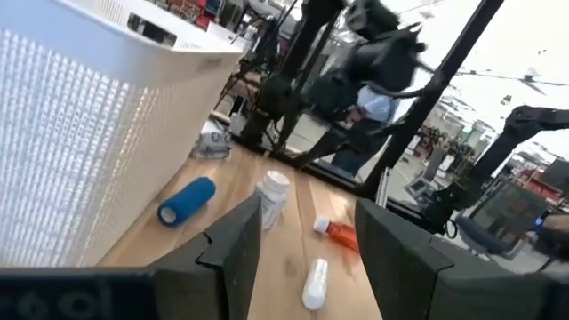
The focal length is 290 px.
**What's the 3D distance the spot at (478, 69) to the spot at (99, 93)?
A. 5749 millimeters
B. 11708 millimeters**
A

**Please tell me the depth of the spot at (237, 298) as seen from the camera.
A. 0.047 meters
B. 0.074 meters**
B

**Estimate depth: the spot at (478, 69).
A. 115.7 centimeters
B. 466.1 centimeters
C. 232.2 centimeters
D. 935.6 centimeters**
B

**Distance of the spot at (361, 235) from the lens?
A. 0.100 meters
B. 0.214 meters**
A

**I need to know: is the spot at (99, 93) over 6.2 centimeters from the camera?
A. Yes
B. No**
A

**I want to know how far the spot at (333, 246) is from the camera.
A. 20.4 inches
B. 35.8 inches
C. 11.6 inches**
A

